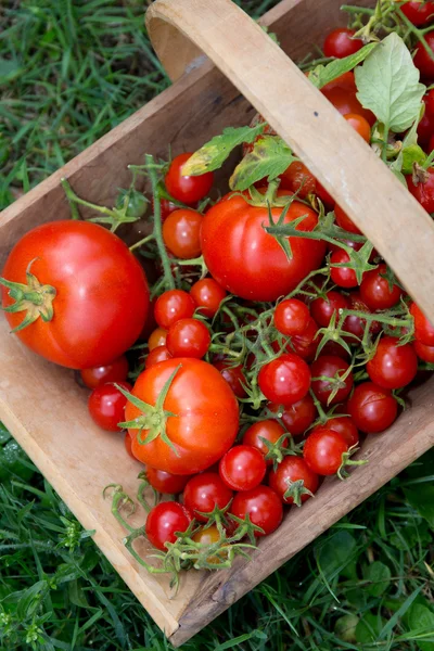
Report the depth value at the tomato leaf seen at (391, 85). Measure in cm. ~67 centimeters.
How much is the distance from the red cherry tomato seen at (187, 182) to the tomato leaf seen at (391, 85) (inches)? ~6 inches.
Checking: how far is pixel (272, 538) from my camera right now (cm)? ~67 centimeters.
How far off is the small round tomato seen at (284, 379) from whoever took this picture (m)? ~0.66 meters.
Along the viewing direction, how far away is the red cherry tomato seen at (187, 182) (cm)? ~73 centimeters.
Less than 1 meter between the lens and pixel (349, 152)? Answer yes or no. Yes.
